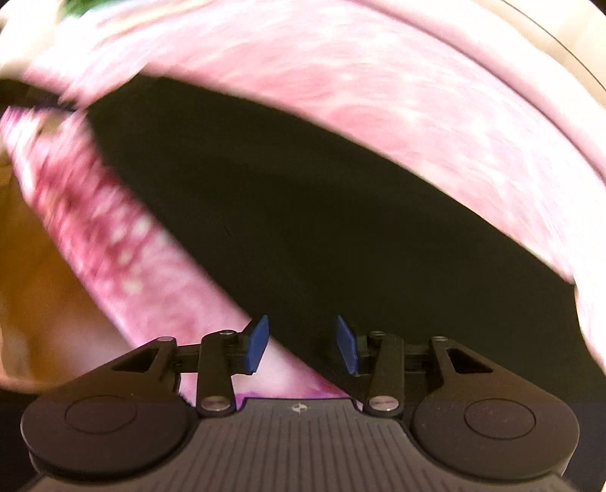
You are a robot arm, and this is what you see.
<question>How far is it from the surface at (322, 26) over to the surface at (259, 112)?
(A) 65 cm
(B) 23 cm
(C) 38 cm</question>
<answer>C</answer>
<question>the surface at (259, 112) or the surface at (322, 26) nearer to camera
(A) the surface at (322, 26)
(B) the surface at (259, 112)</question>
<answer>B</answer>
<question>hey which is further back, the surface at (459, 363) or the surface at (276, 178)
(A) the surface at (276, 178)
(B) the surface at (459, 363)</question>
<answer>A</answer>
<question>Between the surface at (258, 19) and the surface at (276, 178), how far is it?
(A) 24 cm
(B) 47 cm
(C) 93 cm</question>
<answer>B</answer>
